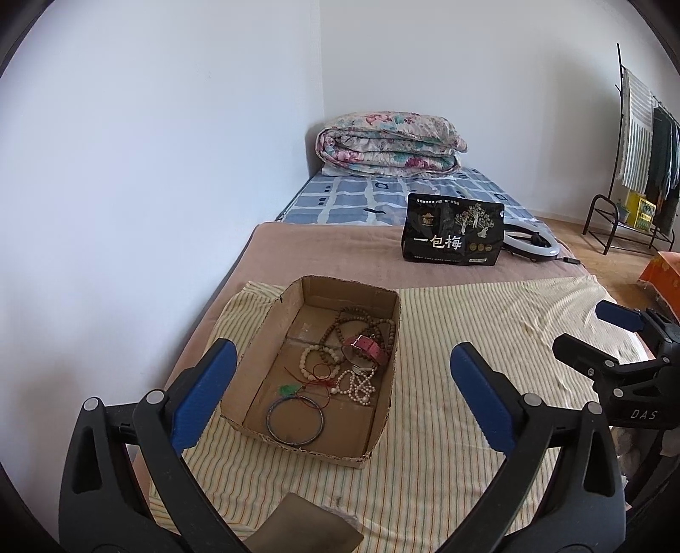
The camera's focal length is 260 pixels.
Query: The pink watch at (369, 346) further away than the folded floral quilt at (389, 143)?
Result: No
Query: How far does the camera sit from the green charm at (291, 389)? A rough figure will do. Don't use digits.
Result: Thirty-one centimetres
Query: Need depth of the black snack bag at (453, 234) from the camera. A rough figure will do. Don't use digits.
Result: Fifty-four centimetres
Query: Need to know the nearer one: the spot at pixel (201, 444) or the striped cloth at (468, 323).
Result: The spot at pixel (201, 444)
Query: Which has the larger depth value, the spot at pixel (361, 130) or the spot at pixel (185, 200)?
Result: The spot at pixel (361, 130)
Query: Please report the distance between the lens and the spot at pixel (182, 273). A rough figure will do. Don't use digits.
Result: Forty centimetres
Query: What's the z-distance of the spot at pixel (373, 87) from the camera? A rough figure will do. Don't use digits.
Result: One hundred thirty-six centimetres
